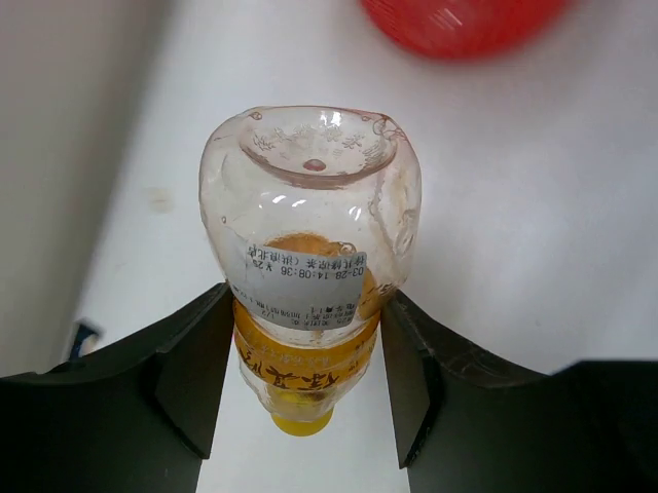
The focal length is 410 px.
Please report the distance between the lens and the bottle seen at <309, 227>. (in meters) Number only.
0.108

How far apart are the point at <182, 256> and the point at <265, 389> in real space, point to point, in meters? Number only.
0.279

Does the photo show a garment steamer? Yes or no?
no

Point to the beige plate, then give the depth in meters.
not in the image

